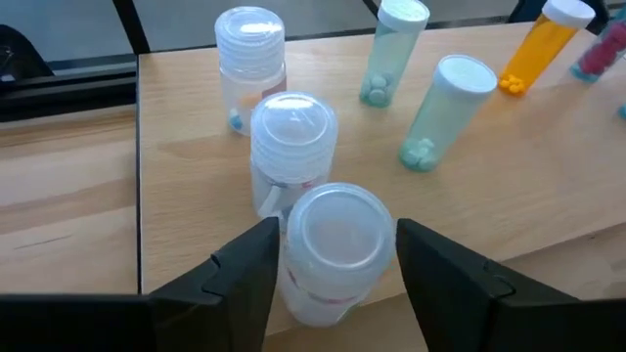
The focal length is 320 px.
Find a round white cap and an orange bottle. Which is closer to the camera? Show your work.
Round white cap: at (464, 76), depth ≈ 13.9 cm
Orange bottle: at (565, 16), depth ≈ 18.8 cm
Depths: 13.9 < 18.8
Closer to the camera: round white cap
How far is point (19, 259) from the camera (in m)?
0.167
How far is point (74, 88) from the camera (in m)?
0.226
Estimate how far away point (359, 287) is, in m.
0.099
